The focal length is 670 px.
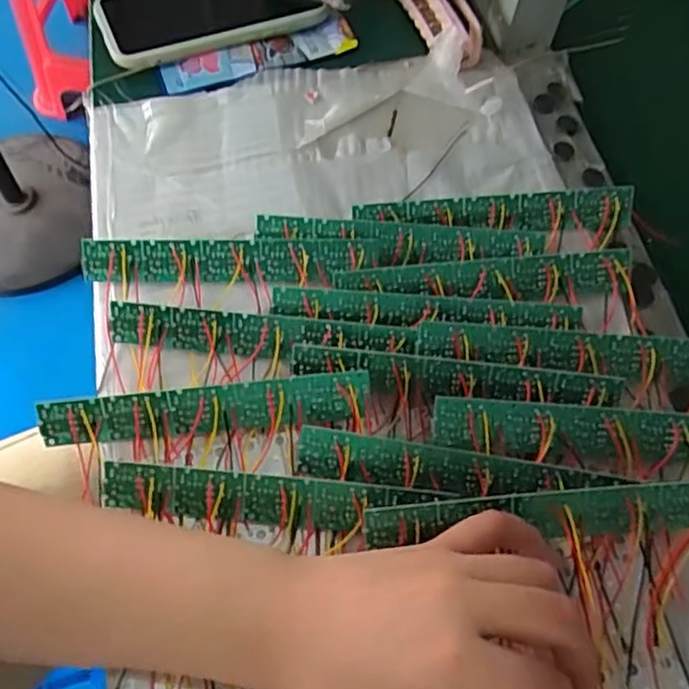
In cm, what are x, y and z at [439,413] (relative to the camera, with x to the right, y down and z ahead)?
(4.9, 3.5, 34.8)

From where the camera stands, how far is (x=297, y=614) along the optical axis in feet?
0.887

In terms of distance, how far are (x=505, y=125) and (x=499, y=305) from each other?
0.510 ft

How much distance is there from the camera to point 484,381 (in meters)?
0.356

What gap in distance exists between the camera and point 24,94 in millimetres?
1236

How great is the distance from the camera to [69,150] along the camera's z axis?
48.97 inches

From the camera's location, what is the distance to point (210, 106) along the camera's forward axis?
0.458 metres

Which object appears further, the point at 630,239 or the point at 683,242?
the point at 683,242

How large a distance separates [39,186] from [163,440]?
3.438 feet

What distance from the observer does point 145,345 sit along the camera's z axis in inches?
14.93

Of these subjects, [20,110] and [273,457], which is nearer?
[273,457]

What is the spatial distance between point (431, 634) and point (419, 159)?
29.8 centimetres

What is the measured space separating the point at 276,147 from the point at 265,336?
14.8cm

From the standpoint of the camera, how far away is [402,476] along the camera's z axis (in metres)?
0.342

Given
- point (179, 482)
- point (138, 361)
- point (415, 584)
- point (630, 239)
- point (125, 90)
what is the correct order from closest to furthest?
1. point (415, 584)
2. point (179, 482)
3. point (138, 361)
4. point (630, 239)
5. point (125, 90)

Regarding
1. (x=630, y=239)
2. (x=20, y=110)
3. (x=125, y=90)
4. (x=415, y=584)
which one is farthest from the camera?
(x=20, y=110)

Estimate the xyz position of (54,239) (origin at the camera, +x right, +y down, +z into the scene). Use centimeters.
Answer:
(-50.8, -18.5, 116.3)

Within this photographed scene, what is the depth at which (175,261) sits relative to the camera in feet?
1.298

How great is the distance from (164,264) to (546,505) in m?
0.249

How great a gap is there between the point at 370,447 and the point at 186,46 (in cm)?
31.8

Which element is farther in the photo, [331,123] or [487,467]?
[331,123]

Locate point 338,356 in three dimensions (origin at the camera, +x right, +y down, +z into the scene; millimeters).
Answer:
(-3, 6, 355)

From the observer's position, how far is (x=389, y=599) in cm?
26.6
